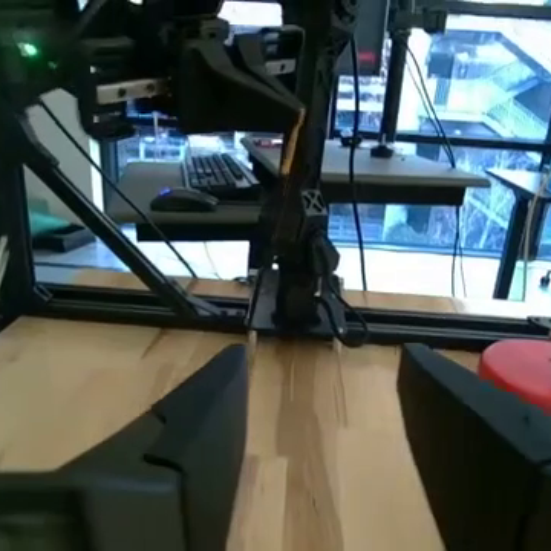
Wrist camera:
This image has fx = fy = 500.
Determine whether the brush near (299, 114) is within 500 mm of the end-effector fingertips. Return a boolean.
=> True
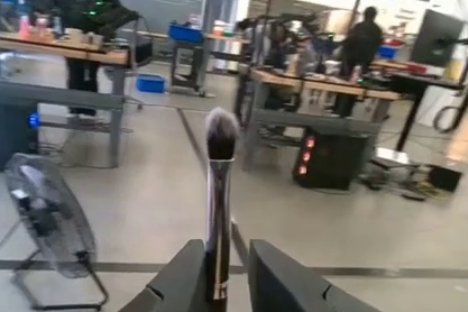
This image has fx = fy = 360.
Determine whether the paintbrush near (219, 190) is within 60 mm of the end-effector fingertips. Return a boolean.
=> True
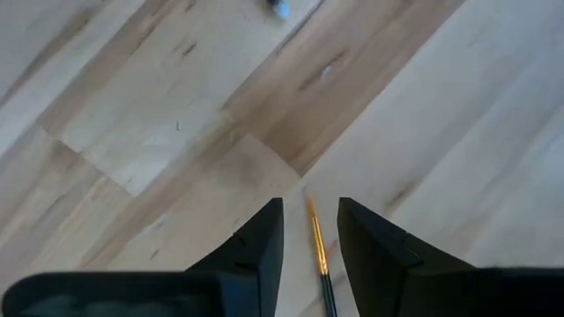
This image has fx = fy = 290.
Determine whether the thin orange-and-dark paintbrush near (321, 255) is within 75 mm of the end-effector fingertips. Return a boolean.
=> True
